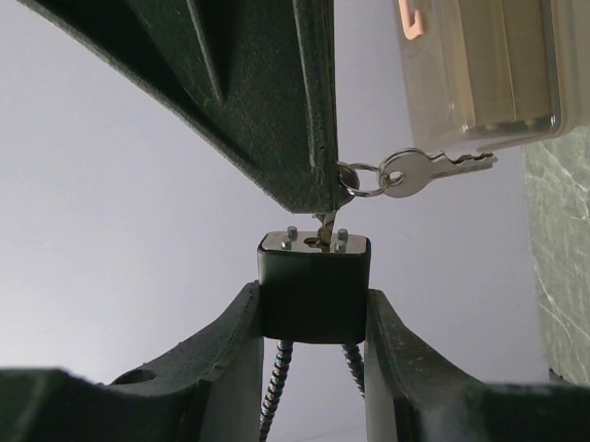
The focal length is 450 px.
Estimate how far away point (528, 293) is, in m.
0.796
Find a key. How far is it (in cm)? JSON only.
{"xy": [412, 169], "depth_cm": 12.2}
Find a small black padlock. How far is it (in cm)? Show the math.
Location: (312, 273)
Opposite edges: (310, 343), (315, 233)
Span in pixels = sqrt((315 - 310)**2 + (343 - 233)**2) = 110 px
Real span ~ 3.4 cm
Distance from the camera = focal length * real span / span in pixels = 450 * 3.4 / 110 = 13.9 cm
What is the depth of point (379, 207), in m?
0.741
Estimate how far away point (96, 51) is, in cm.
9.3
